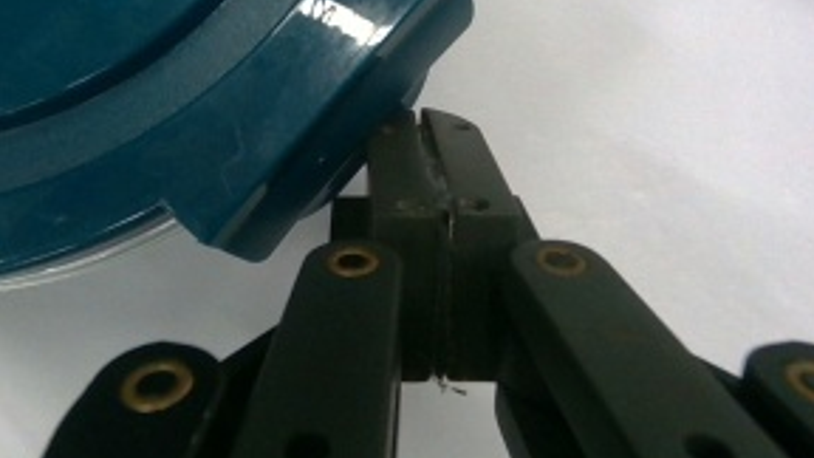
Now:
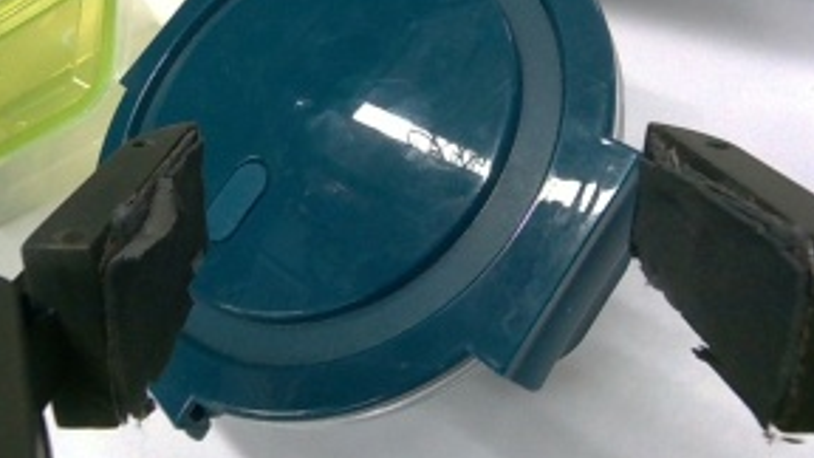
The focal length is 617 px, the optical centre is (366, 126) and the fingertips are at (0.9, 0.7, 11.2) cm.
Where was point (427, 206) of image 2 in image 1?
out of view
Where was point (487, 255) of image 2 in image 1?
[218, 69]
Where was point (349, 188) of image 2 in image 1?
out of view
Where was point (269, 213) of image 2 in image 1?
out of view
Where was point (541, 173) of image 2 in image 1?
out of view
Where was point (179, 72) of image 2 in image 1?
out of view
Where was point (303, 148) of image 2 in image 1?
out of view
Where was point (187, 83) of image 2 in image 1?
out of view
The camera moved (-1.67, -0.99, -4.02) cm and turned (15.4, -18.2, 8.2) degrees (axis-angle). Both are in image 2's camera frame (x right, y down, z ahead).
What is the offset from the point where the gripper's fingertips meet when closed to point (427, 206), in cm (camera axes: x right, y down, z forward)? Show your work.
Same point in image 1: out of view, so can't triangulate
Estimated depth ≈ 13.1 cm
Right of the camera = (x − centre x) × depth / focal length = (427 − 366) × 13.1 / 617 = 1.3 cm
Down from the camera = (y − centre y) × depth / focal length = (206 − 126) × 13.1 / 617 = 1.7 cm
From the fingertips = (right, down, depth) − fingertips = (1.3, 1.7, 13.1) − (0.9, 0.7, 11.2) = (0.4, 1.0, 1.9) cm
Between the fingers? maybe
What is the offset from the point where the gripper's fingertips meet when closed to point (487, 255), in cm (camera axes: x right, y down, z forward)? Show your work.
Same point in image 1: (218, 69)
Lens distortion: small
Without the rotation = (218, 69) rotated by (-15.4, 18.2, -8.2) degrees = (422, 244)
Disparity in x = 422 − 487 = -65 px
Pixels from centre = 422 − 366 = 56 px
Depth = (focal length × move right − pixels from centre × move ahead) / disparity = (617 × (-1.67) − 56 × (-4.02)) / (-65) = (-1030.39 − (-225.12)) / (-65) = -805.27 / (-65) = 12.4 cm
Right of the camera = (x − centre x) × depth / focal length = (487 − 366) × 12.4 / 617 = 2.4 cm
Down from the camera = (y − centre y) × depth / focal length = (255 − 126) × 12.4 / 617 = 2.6 cm
From the fingertips = (right, down, depth) − fingertips = (2.4, 2.6, 12.4) − (0.9, 0.7, 11.2) = (1.5, 1.9, 1.2) cm
Between the fingers? no
